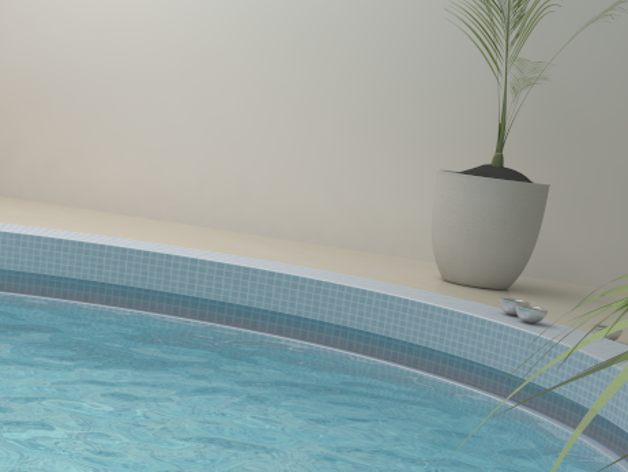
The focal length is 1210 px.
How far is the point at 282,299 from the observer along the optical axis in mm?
6119

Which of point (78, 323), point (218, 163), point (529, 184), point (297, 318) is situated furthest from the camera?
point (218, 163)

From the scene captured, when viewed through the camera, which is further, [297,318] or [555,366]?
[297,318]

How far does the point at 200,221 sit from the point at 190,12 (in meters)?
1.46

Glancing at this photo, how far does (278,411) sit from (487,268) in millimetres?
2839

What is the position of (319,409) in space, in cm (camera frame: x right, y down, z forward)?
(2, 68, 470)

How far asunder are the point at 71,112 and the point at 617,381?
26.4 feet

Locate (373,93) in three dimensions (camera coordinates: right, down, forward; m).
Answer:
(0.40, -0.96, 8.41)

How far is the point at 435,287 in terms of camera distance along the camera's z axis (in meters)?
7.01

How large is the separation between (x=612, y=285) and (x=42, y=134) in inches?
165

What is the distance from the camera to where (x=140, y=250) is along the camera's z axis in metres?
6.29

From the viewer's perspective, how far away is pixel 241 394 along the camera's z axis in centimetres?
477

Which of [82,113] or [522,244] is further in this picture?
[82,113]

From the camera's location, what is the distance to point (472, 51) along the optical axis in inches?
325

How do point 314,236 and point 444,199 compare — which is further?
point 314,236

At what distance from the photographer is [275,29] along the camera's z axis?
8.53m

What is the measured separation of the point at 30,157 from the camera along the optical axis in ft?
29.5

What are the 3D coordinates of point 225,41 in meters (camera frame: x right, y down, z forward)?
(-0.63, -1.36, 8.61)

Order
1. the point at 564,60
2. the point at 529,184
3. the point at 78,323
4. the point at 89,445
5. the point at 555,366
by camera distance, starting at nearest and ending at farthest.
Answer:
the point at 89,445 → the point at 555,366 → the point at 78,323 → the point at 529,184 → the point at 564,60

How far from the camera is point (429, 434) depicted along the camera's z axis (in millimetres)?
4564

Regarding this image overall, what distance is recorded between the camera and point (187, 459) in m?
3.77

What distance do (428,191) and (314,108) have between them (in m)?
0.98

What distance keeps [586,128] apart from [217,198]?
2545mm
